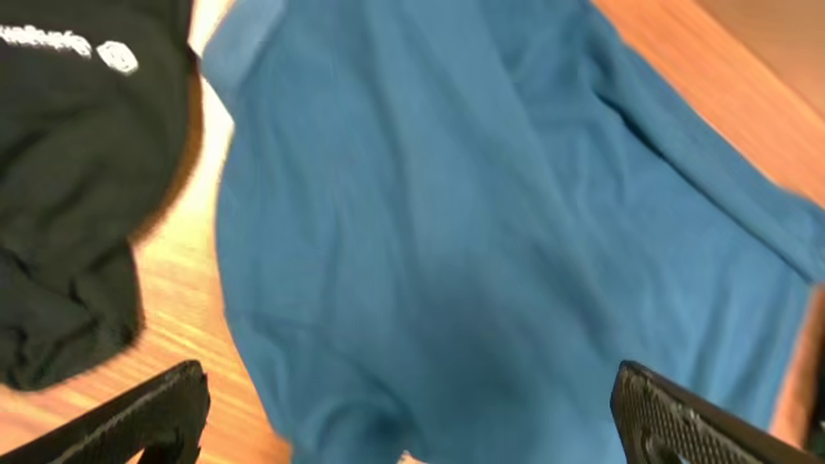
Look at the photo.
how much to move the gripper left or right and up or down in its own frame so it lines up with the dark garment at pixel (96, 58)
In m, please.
It's 0.210m left and 0.055m up in the gripper's frame.
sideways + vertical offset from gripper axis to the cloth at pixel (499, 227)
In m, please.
In the gripper's frame, pointing the fingers straight at the cloth at pixel (499, 227) calls for a shift of 0.080m right and 0.094m down.
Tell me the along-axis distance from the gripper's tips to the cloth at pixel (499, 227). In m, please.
Approx. 0.279m.
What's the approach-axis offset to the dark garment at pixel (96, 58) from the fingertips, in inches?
Roughly 8.9in ahead of the tips.
